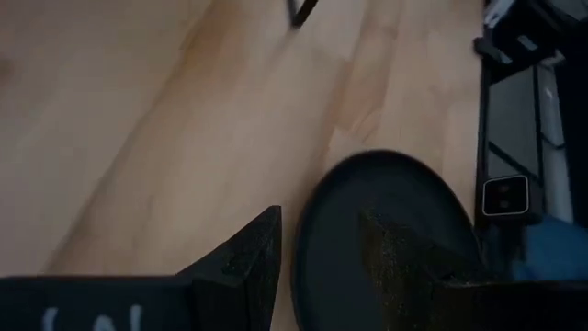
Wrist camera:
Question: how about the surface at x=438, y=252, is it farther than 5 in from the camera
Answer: No.

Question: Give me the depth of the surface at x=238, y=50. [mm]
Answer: 249 mm.

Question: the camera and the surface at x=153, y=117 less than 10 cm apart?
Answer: No.

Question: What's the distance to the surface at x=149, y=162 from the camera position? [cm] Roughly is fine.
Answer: 20 cm.

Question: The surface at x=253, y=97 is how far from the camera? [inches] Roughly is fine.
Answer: 10 in.

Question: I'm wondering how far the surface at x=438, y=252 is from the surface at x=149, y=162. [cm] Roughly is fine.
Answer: 18 cm.

